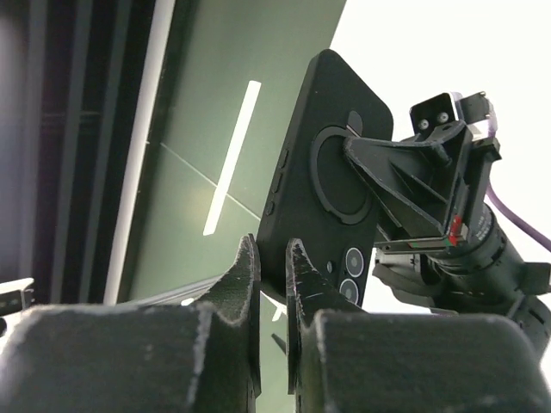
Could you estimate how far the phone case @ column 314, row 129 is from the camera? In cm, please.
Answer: Approximately 17.4 centimetres.
